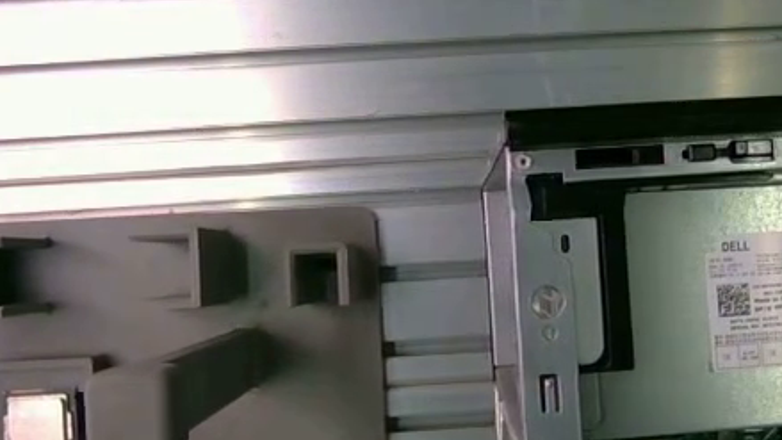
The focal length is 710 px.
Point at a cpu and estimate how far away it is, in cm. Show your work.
Location: (41, 424)
Edge pixels: (4, 427), (72, 427)
Apparent size = 72 - 4 = 68 px
True size ~ 3.4 cm
Distance = focal length * true size / apparent size = 710 * 3.4 / 68 = 35.5 cm
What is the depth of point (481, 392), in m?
0.38
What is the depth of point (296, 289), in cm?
33.4
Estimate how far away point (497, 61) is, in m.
0.38
